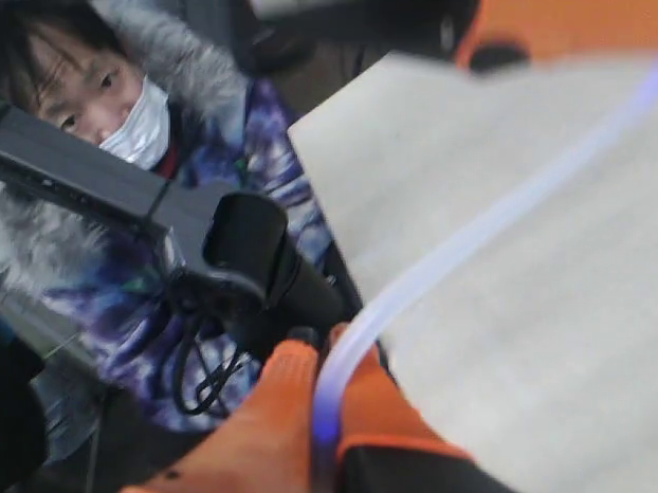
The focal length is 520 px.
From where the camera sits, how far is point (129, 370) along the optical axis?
80.0 cm

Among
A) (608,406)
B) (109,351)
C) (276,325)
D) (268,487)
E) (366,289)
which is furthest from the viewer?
(109,351)

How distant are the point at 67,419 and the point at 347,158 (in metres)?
1.624

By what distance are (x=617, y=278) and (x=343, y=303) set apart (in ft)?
0.762

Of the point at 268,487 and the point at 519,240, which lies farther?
the point at 519,240

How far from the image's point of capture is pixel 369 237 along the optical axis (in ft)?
1.954

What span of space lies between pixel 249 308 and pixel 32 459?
1.101 meters

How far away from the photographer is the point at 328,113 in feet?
2.756

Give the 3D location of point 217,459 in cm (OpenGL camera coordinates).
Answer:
(-1.4, -2.7, -6.8)

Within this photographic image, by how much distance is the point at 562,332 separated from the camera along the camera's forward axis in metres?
0.406

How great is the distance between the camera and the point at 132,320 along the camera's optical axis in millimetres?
786

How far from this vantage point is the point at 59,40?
0.604m

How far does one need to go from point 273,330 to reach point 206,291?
7.1 cm

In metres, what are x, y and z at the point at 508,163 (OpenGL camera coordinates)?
(0.188, 0.087, -0.547)

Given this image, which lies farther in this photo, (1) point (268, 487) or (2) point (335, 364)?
(2) point (335, 364)

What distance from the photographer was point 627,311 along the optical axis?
1.275ft

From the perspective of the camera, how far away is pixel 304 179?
0.815 meters

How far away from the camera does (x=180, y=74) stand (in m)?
0.746

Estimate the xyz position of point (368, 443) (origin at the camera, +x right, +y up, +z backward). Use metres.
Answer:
(0.005, -0.027, -0.072)

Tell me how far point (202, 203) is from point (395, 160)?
1.044 feet

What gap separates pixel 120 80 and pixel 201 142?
163mm

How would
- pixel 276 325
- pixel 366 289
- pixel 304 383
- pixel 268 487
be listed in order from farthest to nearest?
pixel 366 289 → pixel 276 325 → pixel 304 383 → pixel 268 487

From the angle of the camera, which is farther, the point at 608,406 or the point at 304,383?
the point at 608,406
